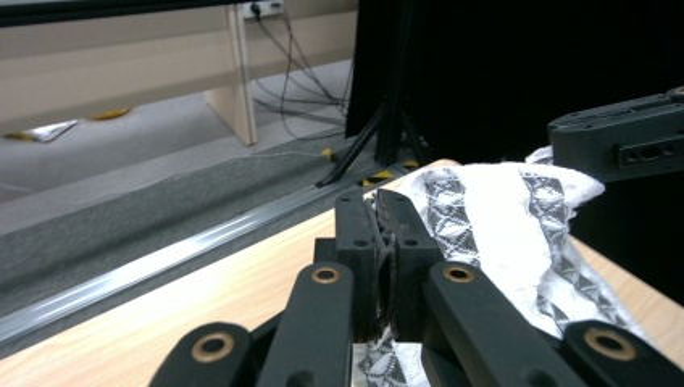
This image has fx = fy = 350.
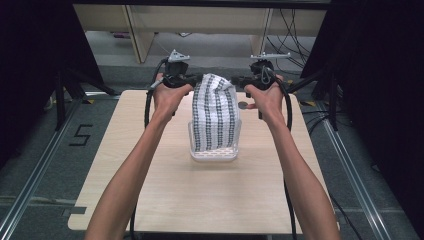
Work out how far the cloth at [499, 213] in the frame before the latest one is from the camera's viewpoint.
0.4 feet

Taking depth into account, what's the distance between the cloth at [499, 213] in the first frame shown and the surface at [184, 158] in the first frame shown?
5.5 feet

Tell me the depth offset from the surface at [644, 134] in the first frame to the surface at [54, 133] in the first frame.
5.1 feet

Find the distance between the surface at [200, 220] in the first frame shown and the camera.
4.4 feet

